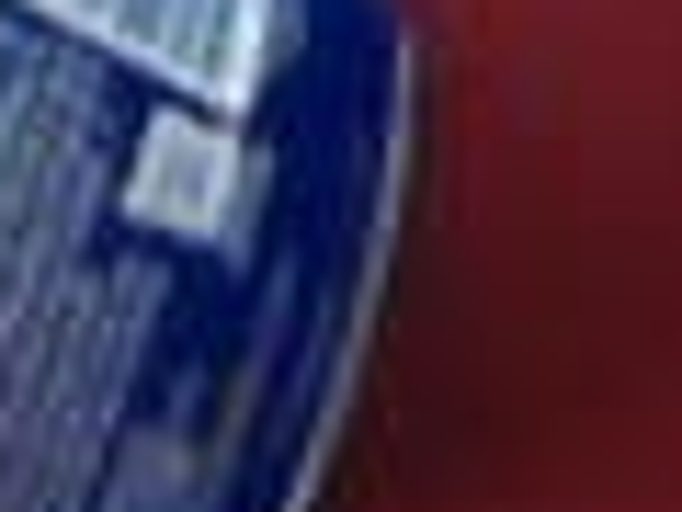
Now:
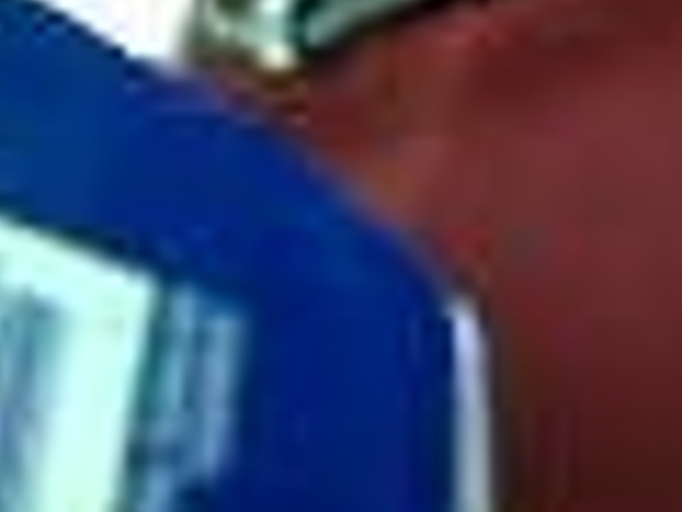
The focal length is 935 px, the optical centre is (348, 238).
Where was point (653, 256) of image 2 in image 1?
[498, 1]
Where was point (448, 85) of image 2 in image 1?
out of view
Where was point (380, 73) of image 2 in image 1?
out of view
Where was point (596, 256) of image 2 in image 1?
[470, 3]
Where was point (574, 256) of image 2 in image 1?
[459, 5]
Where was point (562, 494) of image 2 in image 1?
[447, 114]
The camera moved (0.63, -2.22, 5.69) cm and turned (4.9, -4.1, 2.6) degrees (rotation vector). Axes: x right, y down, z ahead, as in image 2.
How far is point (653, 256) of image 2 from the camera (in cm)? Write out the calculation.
Match in image 1: (498, 1)
Lens distortion: too large to triangulate
Depth ≈ 5.8 cm
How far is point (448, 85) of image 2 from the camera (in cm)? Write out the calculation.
Match in image 1: out of view, so can't triangulate
Depth ≈ 7.8 cm
